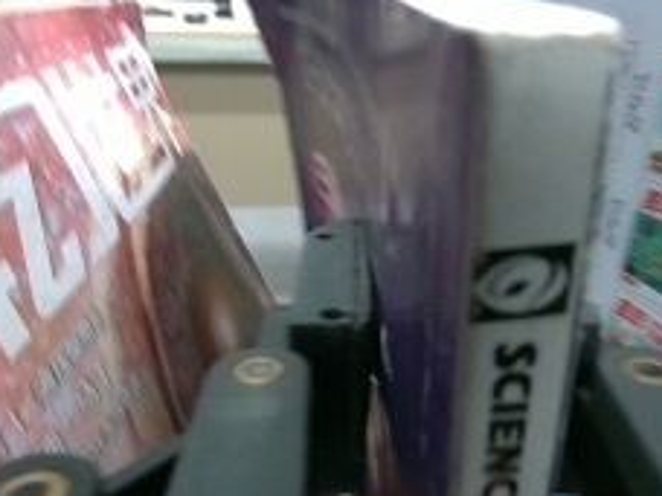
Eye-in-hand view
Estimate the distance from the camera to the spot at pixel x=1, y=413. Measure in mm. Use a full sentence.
The depth at the spot at pixel x=1, y=413 is 101 mm.
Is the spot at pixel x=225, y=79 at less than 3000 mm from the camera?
Yes
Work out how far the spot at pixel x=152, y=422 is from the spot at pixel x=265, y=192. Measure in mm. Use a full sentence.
The straight-line distance between the spot at pixel x=152, y=422 and the spot at pixel x=265, y=192 is 1374 mm.
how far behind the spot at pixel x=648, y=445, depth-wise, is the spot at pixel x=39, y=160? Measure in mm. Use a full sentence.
The spot at pixel x=39, y=160 is more remote from the camera than the spot at pixel x=648, y=445 by 67 mm.
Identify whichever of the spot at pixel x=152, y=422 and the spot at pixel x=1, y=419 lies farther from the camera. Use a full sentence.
When the spot at pixel x=152, y=422 and the spot at pixel x=1, y=419 are compared by camera distance, the farther is the spot at pixel x=152, y=422.
